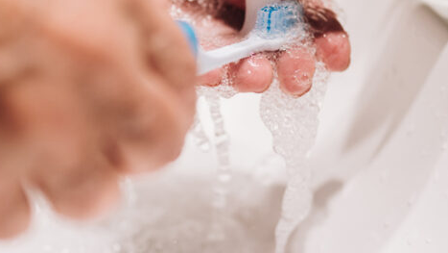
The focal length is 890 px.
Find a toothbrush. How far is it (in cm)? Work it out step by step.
Position in the image: (257, 40)
Endpoints: (196, 57), (302, 17)
Size in pixels = √((302 - 196)² + (57 - 17)²) = 113 px
Real size ≈ 6.0 cm
Distance from the camera = focal length · real size / size in pixels = 890 · 6.0 / 113 = 47.3 cm
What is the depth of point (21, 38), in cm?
28.1
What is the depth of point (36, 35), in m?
0.283
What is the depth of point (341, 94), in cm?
60.6
